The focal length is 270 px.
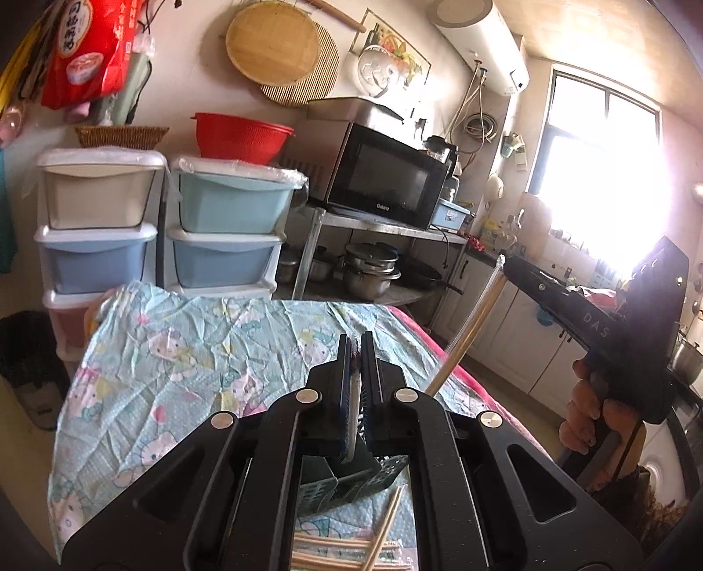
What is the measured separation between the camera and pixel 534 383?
1.30 meters

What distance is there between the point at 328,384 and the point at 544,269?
7.092 ft

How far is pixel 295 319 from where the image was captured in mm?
593

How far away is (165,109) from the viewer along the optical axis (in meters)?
0.56

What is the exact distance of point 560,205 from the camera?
62.74 inches

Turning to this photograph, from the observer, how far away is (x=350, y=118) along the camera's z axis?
28.08 inches

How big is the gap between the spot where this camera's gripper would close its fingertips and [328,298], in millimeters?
936

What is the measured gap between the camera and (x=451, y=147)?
3.493 feet

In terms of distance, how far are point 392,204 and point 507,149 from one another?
1.50 meters

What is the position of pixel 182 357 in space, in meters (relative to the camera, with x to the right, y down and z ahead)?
(-0.279, 0.127, 0.373)

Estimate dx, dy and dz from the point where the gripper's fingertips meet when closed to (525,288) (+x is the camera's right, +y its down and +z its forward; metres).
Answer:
(0.132, -0.029, 0.045)

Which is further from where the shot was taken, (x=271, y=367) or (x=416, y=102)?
(x=416, y=102)

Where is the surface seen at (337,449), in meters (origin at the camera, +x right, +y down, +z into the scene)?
(-0.004, 0.046, 0.063)

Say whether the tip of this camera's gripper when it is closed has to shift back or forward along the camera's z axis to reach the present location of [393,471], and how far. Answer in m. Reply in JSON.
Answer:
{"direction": "forward", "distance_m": 0.129}

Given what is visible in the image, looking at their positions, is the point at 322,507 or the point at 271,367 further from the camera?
the point at 271,367

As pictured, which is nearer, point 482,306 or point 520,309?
point 482,306

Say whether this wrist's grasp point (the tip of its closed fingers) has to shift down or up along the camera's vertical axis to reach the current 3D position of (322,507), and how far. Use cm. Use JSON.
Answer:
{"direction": "down", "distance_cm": 22.6}

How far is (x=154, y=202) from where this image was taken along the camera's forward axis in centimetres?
50.3

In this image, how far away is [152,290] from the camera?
0.47 m

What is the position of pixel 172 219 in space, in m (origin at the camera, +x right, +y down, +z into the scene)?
(-0.424, -0.145, 0.535)

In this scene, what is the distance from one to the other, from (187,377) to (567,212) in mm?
2384

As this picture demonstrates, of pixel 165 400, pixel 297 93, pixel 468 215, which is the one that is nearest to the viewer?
pixel 165 400

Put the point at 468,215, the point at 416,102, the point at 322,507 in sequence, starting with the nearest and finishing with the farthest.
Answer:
the point at 322,507
the point at 416,102
the point at 468,215

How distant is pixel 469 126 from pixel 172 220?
186.3 centimetres

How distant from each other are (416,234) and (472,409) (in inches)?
30.79

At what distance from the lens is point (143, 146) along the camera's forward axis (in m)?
0.42

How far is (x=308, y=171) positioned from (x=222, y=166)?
351 mm
